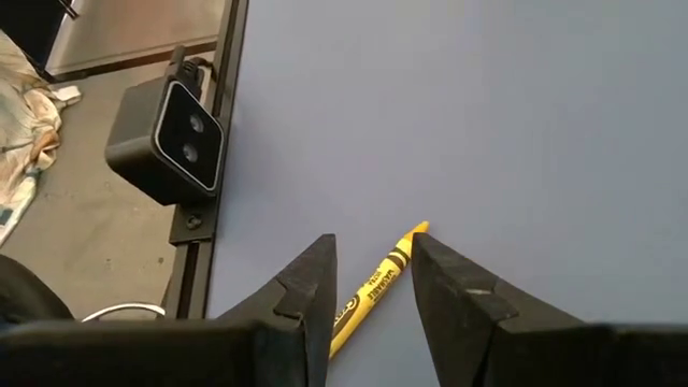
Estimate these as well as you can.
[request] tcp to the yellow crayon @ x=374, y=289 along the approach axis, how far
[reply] The yellow crayon @ x=374, y=289: 24 mm.
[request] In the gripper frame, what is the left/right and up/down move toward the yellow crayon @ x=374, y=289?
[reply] Shift 3 mm right and 32 mm down.
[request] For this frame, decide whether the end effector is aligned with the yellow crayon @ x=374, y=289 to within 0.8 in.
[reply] no
